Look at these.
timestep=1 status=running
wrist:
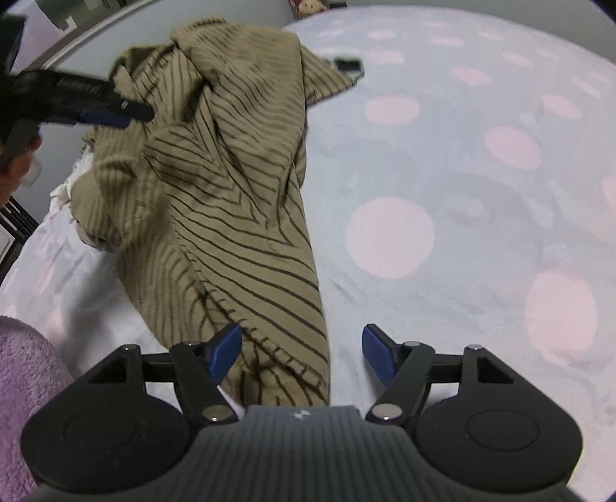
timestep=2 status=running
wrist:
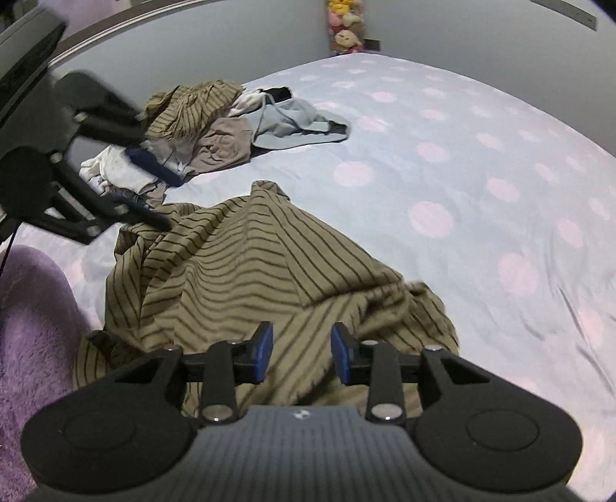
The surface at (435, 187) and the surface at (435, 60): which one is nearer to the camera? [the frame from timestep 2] the surface at (435, 187)
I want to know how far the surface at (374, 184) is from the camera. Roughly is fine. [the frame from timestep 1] 22 cm
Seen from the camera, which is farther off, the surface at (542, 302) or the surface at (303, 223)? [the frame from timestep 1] the surface at (303, 223)
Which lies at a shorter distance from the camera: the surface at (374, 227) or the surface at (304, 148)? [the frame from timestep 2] the surface at (374, 227)
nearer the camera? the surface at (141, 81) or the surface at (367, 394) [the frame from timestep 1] the surface at (367, 394)
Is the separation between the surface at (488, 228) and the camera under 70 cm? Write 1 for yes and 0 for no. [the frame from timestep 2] 1
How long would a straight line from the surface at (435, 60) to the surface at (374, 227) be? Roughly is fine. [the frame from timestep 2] 175 cm
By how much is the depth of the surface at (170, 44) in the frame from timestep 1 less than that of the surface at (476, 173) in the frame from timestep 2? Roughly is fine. 13 cm
